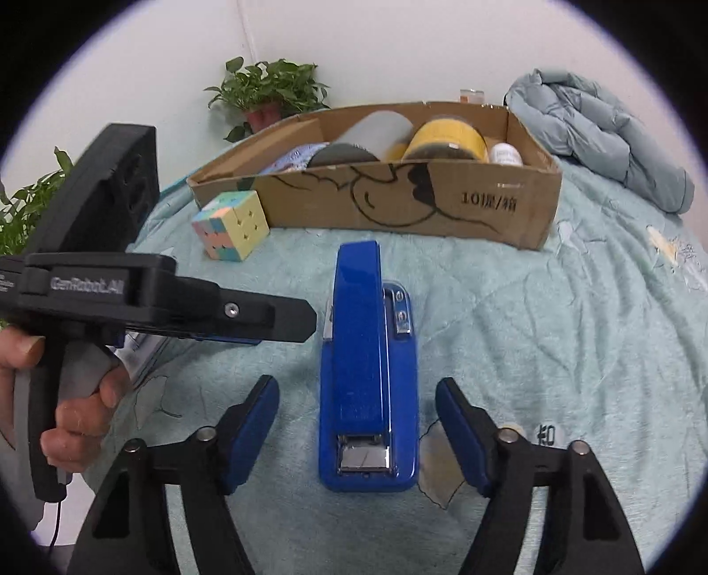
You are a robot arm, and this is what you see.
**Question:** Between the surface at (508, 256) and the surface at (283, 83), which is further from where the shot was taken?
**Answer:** the surface at (283, 83)

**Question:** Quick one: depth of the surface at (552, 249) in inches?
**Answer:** 7.7 inches

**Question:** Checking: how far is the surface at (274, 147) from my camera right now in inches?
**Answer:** 14.0 inches

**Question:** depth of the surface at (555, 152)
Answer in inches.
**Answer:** 13.7 inches

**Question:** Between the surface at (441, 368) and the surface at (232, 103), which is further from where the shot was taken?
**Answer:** the surface at (232, 103)

